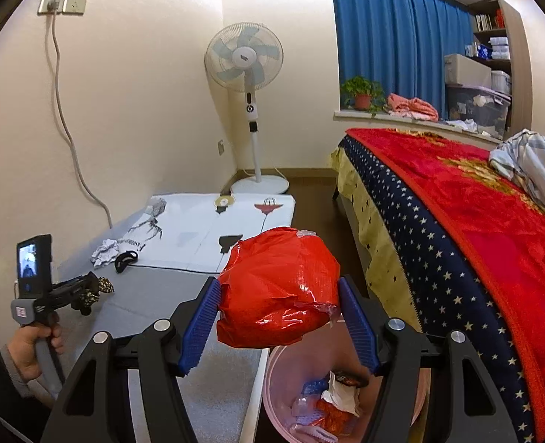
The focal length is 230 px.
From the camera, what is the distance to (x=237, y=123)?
151.1 centimetres

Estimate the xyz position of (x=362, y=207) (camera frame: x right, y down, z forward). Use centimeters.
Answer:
(27.4, -4.3, 65.1)

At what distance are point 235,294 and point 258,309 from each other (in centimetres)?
1.5

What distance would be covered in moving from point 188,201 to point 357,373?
657mm

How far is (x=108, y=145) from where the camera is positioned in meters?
0.483

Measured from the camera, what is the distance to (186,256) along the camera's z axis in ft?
1.520

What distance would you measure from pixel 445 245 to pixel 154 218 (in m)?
0.706

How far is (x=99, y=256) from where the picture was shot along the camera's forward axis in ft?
1.423

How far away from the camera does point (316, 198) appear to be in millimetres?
1411

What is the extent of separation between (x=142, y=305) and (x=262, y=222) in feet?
1.078

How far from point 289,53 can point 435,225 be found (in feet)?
4.825

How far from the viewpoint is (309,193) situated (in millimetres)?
1469

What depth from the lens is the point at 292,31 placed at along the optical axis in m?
1.130

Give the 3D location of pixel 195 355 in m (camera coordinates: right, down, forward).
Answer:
(-0.029, 0.049, 0.070)

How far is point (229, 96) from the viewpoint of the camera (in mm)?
1411

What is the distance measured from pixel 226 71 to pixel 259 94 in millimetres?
366

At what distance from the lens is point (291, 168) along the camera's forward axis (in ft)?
5.439

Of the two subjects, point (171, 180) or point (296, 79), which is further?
point (296, 79)

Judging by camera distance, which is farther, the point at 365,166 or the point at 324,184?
the point at 324,184

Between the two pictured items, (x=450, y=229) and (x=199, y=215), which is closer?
(x=450, y=229)

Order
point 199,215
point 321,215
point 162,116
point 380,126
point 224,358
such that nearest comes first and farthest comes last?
point 224,358 < point 199,215 < point 162,116 < point 321,215 < point 380,126

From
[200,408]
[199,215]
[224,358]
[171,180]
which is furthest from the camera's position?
[171,180]

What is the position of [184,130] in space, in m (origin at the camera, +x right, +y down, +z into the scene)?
(-0.399, -0.412, 0.912)
